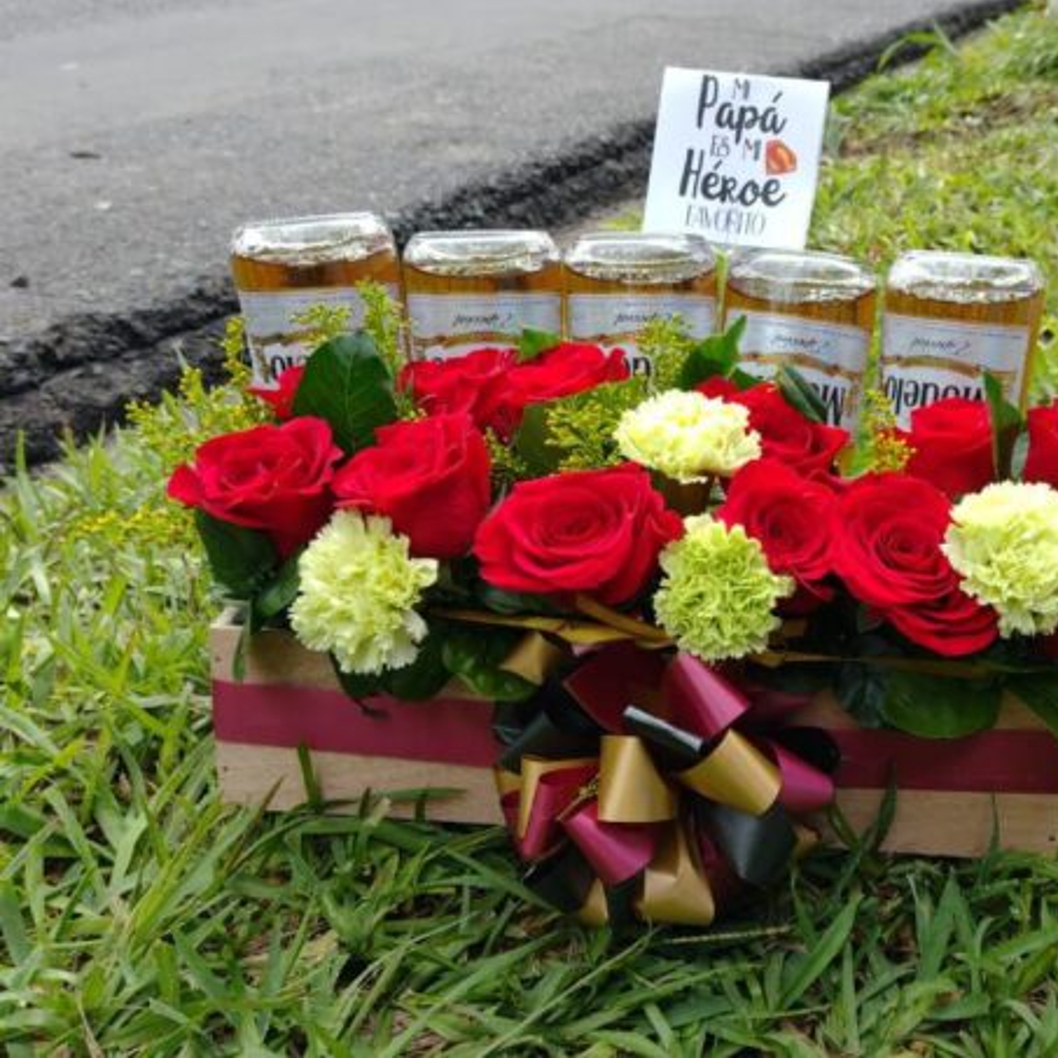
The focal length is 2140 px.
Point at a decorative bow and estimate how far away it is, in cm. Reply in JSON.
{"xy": [657, 788], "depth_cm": 78.4}
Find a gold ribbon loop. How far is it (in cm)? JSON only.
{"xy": [736, 776], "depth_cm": 77.7}
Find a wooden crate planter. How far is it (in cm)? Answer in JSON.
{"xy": [463, 760], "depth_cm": 85.0}
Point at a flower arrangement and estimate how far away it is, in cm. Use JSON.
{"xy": [683, 582], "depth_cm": 77.0}
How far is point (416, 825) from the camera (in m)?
0.864
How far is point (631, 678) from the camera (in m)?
0.802
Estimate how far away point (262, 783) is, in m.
0.864
